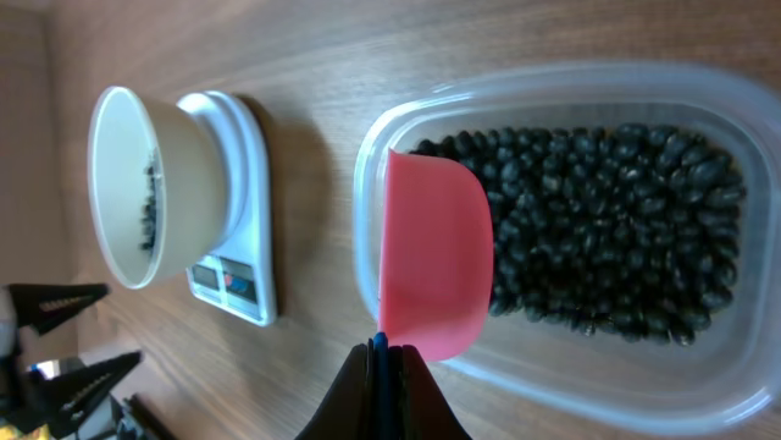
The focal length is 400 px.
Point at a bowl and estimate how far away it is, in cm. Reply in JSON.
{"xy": [128, 128], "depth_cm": 37.6}
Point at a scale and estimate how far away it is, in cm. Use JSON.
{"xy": [232, 275], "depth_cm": 38.8}
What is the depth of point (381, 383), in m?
0.080
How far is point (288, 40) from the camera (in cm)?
33.1
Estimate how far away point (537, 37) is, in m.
0.204
